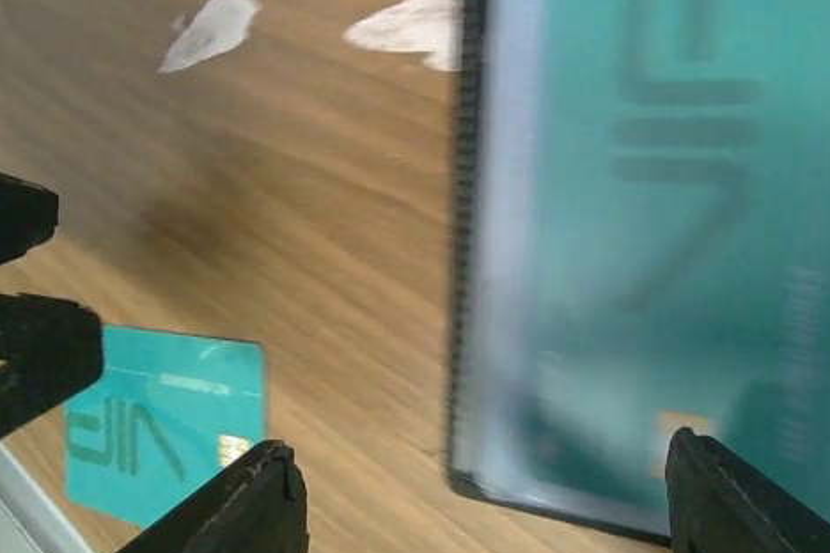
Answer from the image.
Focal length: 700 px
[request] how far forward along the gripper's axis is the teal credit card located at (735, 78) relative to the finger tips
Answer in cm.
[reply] Roughly 2.9cm.
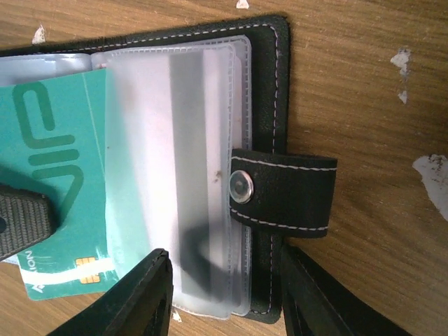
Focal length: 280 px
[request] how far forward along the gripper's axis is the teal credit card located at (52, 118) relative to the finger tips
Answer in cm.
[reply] Roughly 2.9cm.
